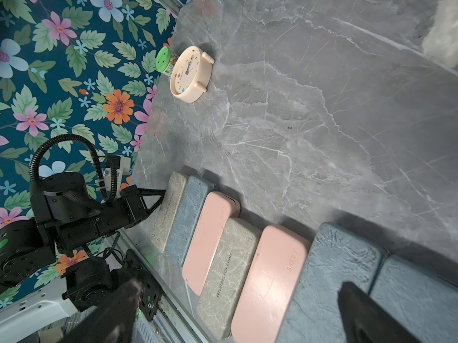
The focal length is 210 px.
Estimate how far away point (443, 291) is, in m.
0.176
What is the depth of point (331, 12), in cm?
32.8
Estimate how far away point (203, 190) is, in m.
0.395
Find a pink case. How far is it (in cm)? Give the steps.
Location: (282, 251)
Endpoints: (243, 287), (289, 303)
Size in pixels = √((289 - 243)² + (303 - 287)²) = 49 px
Physical size ≈ 6.5 cm
Distance from the camera = focal length · physical size / size in pixels = 210 · 6.5 / 49 = 27.9 cm
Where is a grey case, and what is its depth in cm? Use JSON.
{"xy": [230, 267], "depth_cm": 32.0}
